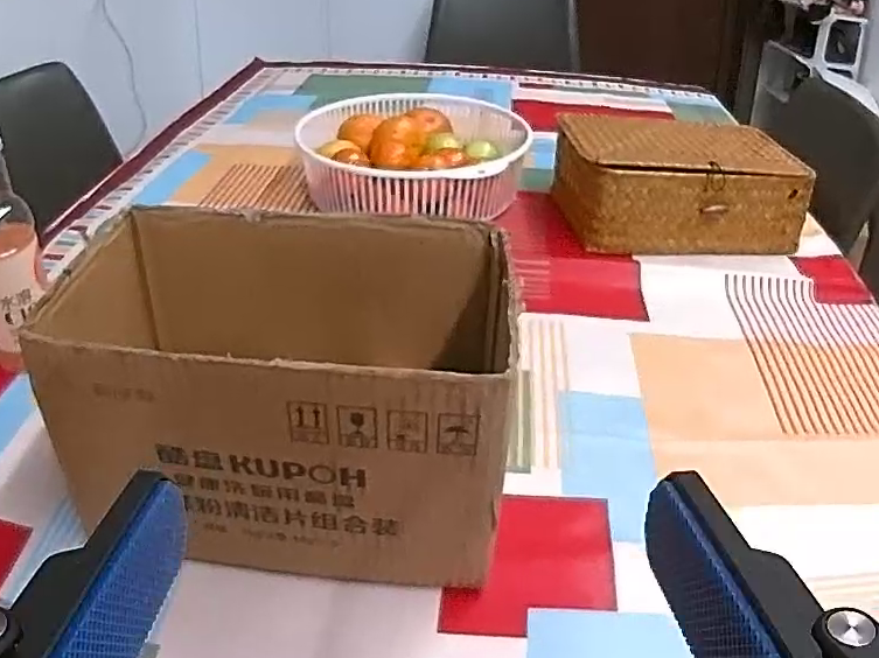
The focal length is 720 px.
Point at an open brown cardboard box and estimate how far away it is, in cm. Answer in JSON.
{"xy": [287, 434], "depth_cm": 30.5}
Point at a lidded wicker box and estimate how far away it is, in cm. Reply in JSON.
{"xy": [683, 181], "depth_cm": 64.6}
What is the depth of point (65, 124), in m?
1.024
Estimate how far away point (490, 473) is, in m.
0.307
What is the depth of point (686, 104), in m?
1.143
